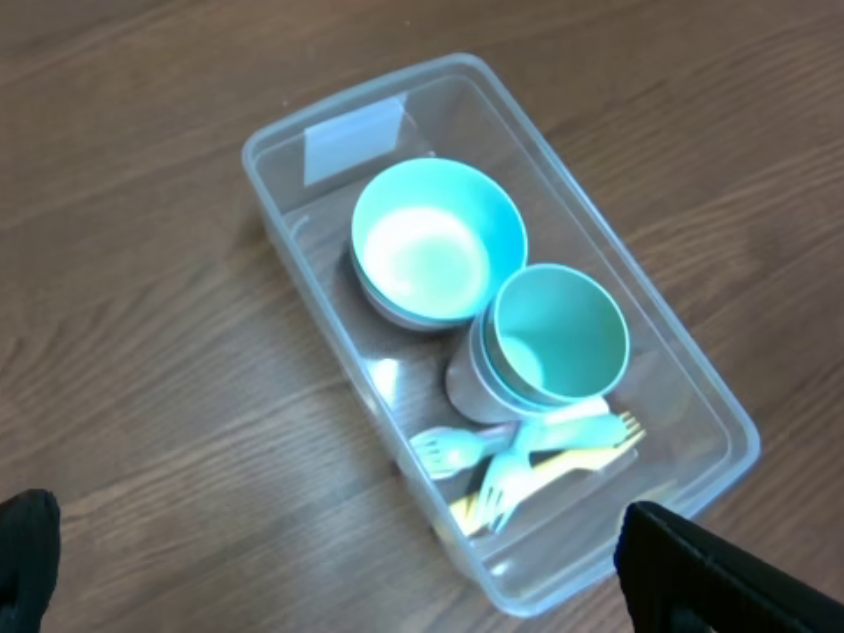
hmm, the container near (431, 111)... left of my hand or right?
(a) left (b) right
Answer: (b)
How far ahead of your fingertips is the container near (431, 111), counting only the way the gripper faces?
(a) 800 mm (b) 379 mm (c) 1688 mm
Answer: (b)
